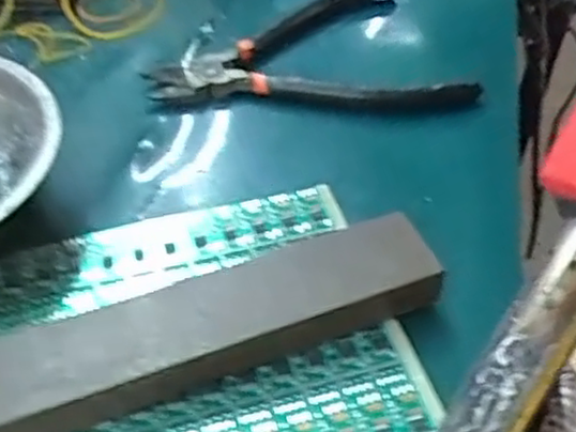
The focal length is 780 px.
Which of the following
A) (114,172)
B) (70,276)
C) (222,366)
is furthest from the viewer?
(114,172)

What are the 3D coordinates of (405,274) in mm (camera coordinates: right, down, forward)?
(40, 20, 267)

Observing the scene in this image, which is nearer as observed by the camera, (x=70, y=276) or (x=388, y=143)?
(x=70, y=276)

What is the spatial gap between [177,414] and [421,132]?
0.574 ft

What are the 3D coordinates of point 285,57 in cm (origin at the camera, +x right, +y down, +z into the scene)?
(-0.1, -8.0, 39.6)

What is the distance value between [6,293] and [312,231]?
11.8 centimetres

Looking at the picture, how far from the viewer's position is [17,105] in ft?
1.051

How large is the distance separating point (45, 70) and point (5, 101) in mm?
58

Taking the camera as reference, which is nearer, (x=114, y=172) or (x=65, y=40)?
(x=114, y=172)

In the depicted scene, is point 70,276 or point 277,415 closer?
point 277,415

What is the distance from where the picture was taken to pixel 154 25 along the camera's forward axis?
411 millimetres

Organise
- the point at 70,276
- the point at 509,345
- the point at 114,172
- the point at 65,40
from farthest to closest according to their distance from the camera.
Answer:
the point at 65,40 > the point at 114,172 > the point at 70,276 > the point at 509,345

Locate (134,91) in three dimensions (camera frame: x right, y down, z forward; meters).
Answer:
(-0.073, -0.059, 0.367)

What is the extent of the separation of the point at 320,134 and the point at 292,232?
0.067m

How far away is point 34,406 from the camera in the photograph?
229 mm

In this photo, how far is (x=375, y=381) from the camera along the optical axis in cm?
26.1

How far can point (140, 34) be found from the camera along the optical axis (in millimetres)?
406

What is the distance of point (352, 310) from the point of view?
26.3 cm

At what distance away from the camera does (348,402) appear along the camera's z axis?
0.838 ft

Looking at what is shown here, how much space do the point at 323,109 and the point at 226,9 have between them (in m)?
0.101

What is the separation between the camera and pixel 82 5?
416mm

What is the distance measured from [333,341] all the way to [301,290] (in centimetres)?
2.4

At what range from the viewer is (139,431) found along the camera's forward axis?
24.6 cm
